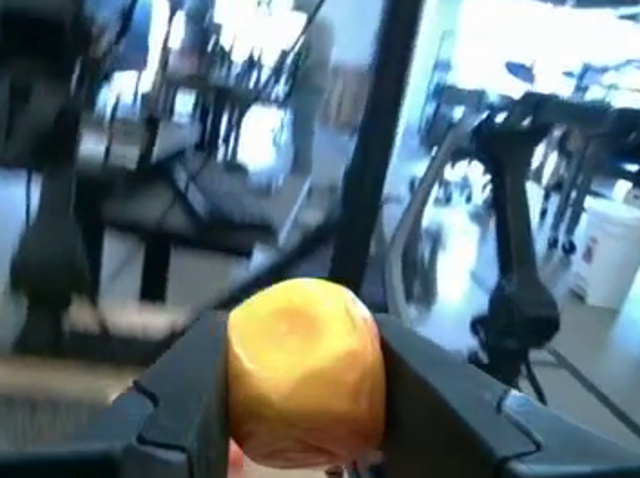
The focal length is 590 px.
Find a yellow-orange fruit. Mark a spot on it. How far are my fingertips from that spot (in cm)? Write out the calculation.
Where the fingertips would meet: at (302, 334), depth: about 11.0 cm
Yellow-orange fruit: at (301, 368), depth: about 9.0 cm
Ahead = object depth - fingertip depth = 9.0 - 11.0 = -2.0 cm
Right of the fingertips: about -0.2 cm
Down from the fingertips: about 0.2 cm
Straight-line distance = sqrt(ahead^2 + right^2 + down^2) = sqrt((-2.0)^2 + (-0.2)^2 + 0.2^2) = 2.0 cm
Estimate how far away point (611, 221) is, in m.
3.711
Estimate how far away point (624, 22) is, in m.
4.029
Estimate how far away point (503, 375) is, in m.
0.800
